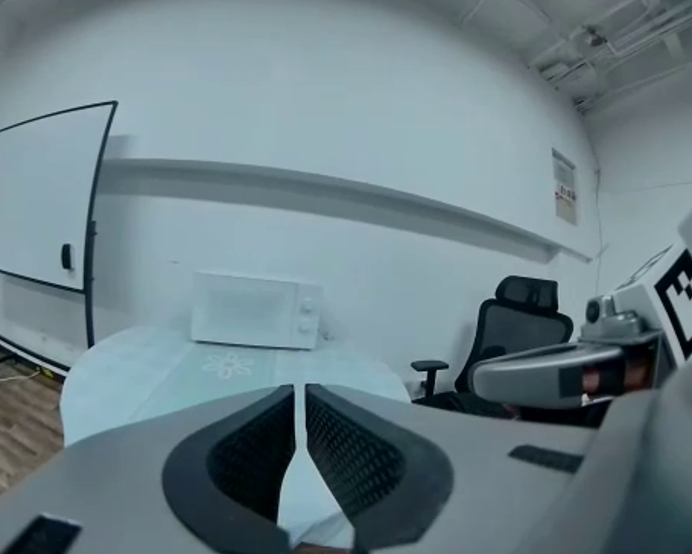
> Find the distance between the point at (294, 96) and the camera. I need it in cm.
90.5cm or so.
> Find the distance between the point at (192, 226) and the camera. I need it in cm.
96.6cm or so.
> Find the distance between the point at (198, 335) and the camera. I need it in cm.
66.1cm or so.
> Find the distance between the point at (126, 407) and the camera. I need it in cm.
29.7cm or so.
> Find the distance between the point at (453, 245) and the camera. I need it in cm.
137.0cm or so.
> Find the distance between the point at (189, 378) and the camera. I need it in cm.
47.5cm or so.
